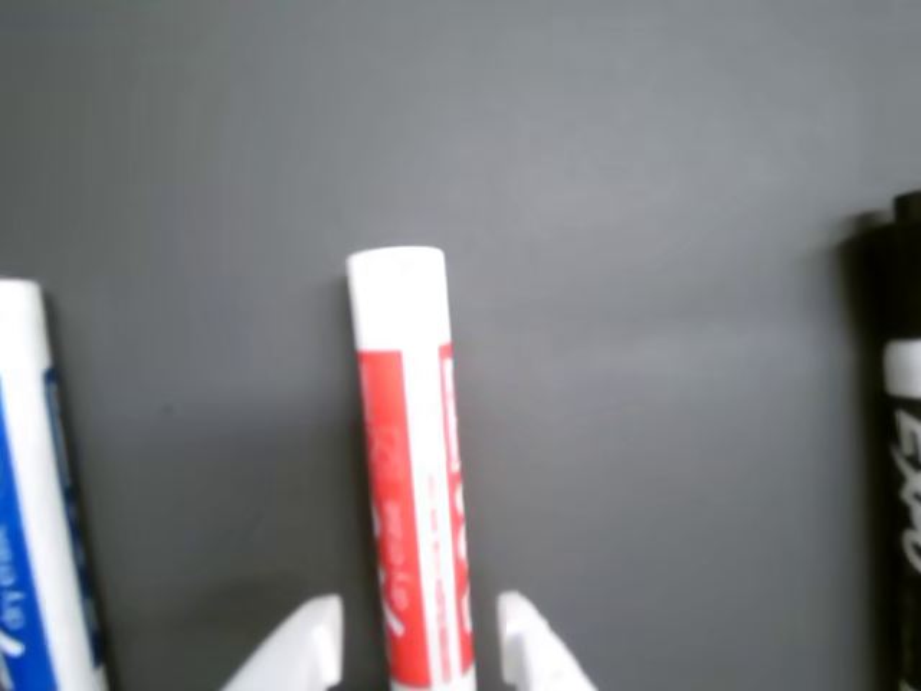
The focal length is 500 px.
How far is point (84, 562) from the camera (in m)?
0.101
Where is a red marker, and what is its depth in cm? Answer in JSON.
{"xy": [415, 497], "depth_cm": 8.7}
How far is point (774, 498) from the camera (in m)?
0.102
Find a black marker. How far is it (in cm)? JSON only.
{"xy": [907, 462], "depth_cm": 9.2}
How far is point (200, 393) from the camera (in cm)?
10.7
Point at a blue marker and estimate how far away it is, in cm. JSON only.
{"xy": [36, 506], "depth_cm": 9.2}
